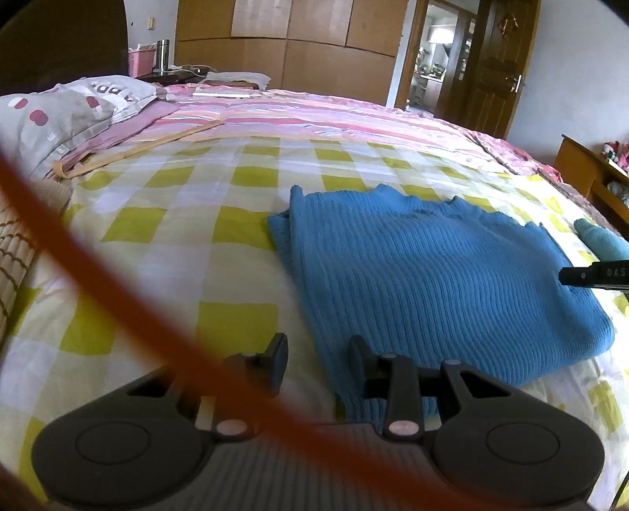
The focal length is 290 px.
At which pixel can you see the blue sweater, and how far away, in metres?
(425,275), 0.200 metres

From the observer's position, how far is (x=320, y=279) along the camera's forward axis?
0.196 metres

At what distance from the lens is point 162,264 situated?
21.0 cm

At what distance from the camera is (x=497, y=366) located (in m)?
0.163

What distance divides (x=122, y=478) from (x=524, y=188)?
0.778 meters

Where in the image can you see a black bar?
[594,274]

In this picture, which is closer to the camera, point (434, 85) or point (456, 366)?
point (456, 366)

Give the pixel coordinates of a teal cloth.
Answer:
(602, 240)

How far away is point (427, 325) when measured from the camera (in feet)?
0.583

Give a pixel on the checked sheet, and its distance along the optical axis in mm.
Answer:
(189,220), 253 mm

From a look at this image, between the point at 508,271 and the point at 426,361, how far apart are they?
0.138 metres

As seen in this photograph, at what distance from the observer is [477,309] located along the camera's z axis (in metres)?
0.192

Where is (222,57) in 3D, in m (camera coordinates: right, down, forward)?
(-0.697, -1.592, 1.671)

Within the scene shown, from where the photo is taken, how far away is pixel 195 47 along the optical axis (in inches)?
61.83

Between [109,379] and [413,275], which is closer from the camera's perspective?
[109,379]

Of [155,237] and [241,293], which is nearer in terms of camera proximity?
[241,293]

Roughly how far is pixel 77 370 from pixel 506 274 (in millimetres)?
341

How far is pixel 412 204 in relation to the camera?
0.315 meters

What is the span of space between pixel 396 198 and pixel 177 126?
547 mm

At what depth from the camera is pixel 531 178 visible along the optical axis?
594 mm

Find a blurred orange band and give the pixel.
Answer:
(130,299)

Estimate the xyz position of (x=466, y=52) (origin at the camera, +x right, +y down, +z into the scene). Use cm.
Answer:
(199.1, -293.0, 269.2)
